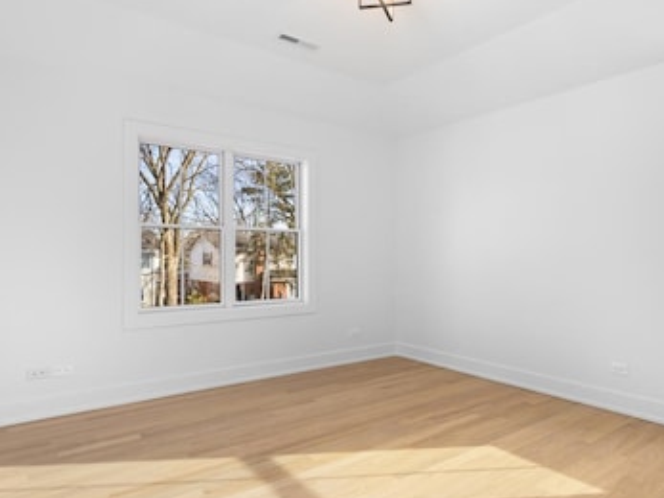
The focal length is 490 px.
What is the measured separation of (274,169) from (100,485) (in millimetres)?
3306

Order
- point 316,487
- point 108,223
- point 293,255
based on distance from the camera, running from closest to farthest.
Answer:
point 316,487 < point 108,223 < point 293,255

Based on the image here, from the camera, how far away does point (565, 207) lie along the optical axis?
391 centimetres

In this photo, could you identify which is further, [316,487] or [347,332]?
[347,332]

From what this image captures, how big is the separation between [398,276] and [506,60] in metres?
2.84

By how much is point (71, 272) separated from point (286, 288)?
1893 millimetres

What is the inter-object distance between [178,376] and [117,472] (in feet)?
5.39

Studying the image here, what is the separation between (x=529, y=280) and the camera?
14.0 ft

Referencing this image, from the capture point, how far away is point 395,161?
595 cm

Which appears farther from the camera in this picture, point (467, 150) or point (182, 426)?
point (467, 150)

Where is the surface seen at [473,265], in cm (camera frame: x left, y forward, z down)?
(-147, 487, 17)

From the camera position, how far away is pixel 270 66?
14.6 feet

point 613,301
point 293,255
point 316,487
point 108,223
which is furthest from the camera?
point 293,255

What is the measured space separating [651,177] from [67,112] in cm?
444

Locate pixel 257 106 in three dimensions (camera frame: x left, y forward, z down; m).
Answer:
(0.66, 5.04, -1.37)

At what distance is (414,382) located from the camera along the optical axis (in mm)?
4601

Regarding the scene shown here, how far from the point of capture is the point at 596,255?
144 inches

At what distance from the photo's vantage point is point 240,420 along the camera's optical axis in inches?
149

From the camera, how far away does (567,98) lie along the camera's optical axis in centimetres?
390

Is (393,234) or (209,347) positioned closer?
(209,347)

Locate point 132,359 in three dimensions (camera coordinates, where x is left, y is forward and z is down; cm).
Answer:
(158, 450, 92)

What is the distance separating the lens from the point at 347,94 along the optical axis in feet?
16.3

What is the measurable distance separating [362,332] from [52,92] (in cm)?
354
